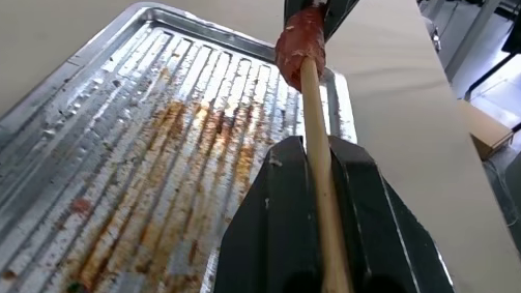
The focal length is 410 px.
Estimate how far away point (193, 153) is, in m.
0.178
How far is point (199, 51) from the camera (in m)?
0.253
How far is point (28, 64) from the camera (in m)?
0.201
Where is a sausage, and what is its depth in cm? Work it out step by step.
Location: (299, 42)
Edge pixels: (278, 40), (324, 41)
Span in pixels = sqrt((324 - 278)^2 + (41 - 40)^2) = 46 px
Real span: about 1.7 cm
Distance from the camera = focal length * real span / span in pixels = 410 * 1.7 / 46 = 15.2 cm
